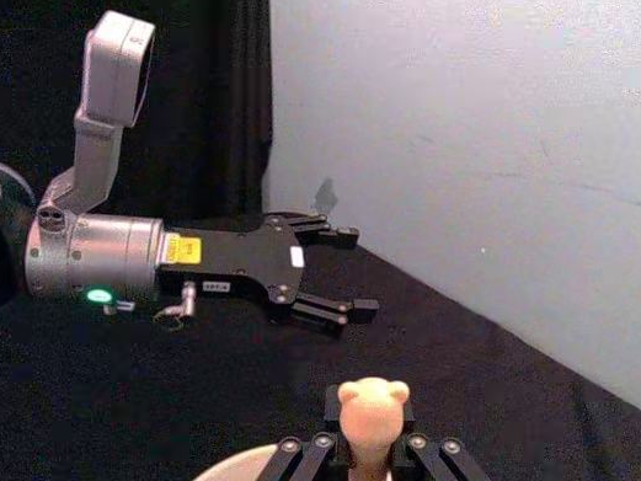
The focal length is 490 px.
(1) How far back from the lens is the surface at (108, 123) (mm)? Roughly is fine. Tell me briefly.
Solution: Estimated at 247 mm.
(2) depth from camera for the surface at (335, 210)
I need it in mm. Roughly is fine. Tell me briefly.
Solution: 812 mm from the camera.
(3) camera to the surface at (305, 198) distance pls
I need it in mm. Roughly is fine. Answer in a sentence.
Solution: I'd say 891 mm.
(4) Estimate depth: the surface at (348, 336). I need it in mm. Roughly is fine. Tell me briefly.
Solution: 512 mm, roughly.
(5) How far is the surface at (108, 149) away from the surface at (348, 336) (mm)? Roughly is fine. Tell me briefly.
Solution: Roughly 325 mm in a straight line.
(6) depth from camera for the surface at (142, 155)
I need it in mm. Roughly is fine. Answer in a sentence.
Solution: Its depth is about 929 mm.
